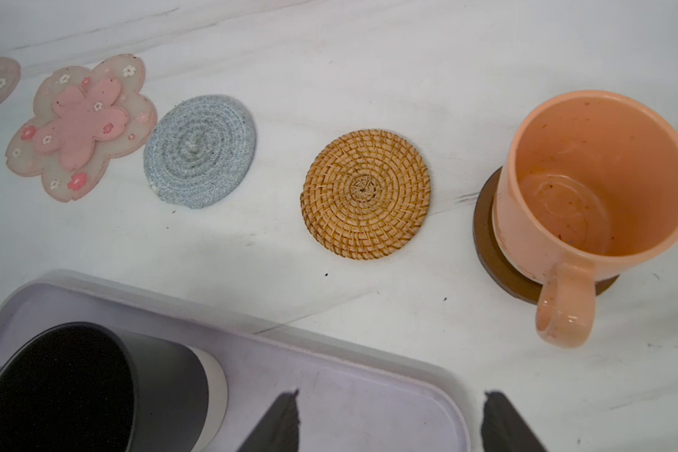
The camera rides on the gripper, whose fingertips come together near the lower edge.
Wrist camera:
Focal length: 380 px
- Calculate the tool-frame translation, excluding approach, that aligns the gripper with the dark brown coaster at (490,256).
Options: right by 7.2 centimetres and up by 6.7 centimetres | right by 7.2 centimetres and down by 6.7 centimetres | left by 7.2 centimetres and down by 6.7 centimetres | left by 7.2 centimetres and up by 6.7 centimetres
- right by 7.2 centimetres and down by 6.7 centimetres
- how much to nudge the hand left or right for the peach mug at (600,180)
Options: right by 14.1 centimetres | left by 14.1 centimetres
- right by 14.1 centimetres
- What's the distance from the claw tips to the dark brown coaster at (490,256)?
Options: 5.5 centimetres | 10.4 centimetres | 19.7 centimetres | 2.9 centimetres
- 19.7 centimetres
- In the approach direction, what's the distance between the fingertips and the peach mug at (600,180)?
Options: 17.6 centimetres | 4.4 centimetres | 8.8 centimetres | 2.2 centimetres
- 17.6 centimetres
